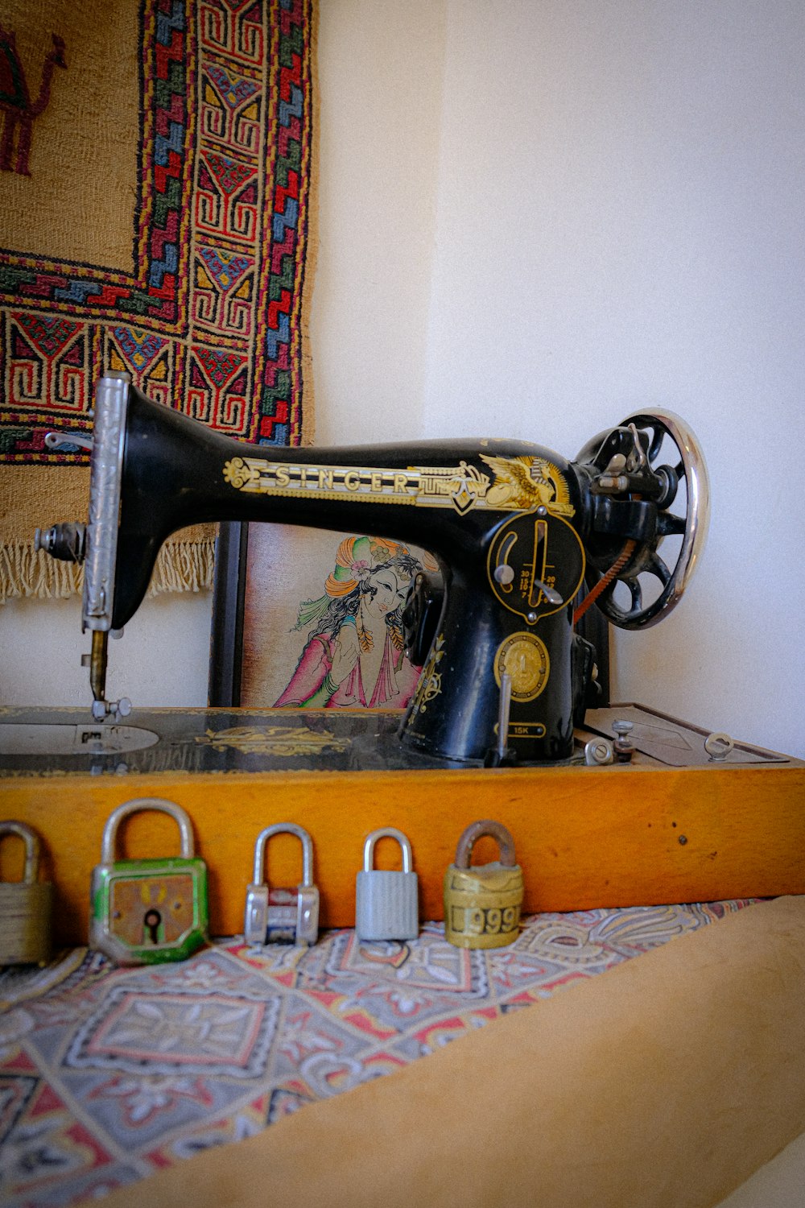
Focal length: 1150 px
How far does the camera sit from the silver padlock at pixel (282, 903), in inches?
25 in
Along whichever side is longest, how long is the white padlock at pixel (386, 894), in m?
0.06 m
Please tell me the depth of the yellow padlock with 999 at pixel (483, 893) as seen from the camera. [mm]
651 mm
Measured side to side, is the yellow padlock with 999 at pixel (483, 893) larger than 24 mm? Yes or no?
yes
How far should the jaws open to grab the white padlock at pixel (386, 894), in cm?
4 cm
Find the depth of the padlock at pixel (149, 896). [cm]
62 cm
